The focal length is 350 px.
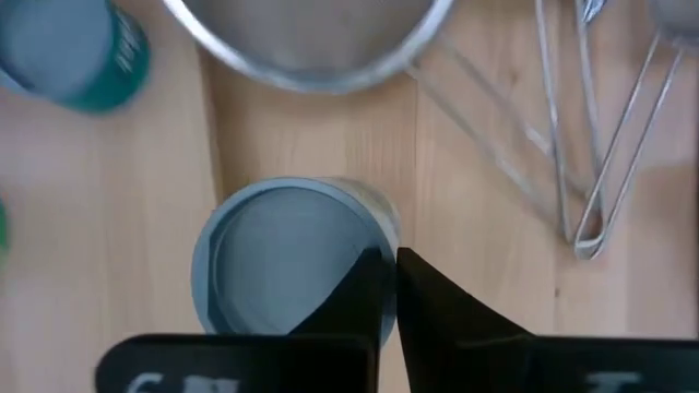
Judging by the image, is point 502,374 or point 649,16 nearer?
point 502,374

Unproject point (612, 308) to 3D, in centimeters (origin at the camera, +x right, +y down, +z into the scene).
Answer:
(17.2, 7.2, 23.2)

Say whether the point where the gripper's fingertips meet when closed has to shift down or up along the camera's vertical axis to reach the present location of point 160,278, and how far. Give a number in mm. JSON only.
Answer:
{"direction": "down", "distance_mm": 24}

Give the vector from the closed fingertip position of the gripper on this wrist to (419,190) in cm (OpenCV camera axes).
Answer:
(3.4, -2.6, 12.5)

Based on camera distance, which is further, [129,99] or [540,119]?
[540,119]

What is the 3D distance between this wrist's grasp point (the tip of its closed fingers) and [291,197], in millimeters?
36

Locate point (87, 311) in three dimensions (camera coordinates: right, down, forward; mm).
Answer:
(-144, 60, 190)

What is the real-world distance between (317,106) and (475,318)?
198mm

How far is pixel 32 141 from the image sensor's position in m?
0.20

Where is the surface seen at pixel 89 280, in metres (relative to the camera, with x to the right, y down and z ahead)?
(-0.144, 0.044, 0.191)

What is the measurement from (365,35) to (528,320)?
213mm

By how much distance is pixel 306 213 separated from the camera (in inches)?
4.34

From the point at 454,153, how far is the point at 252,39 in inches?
5.67

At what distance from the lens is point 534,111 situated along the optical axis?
23.6 centimetres

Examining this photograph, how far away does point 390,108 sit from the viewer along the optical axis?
0.24 meters

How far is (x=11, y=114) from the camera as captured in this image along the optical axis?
197 millimetres

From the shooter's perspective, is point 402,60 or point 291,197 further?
point 402,60

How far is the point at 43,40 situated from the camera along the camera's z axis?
177 millimetres

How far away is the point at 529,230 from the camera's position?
234 mm

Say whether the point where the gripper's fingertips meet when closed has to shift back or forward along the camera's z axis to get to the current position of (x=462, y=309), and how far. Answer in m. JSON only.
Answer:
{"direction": "back", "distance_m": 0.042}

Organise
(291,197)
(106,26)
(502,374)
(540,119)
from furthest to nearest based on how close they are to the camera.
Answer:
(540,119), (106,26), (291,197), (502,374)

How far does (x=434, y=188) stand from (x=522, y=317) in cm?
10.3

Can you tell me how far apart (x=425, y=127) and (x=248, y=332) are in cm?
17.4

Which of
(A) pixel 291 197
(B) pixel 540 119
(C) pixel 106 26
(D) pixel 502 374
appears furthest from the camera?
(B) pixel 540 119

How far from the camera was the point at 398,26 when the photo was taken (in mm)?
222

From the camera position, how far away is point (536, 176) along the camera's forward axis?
235 mm

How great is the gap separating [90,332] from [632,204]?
34.0 centimetres
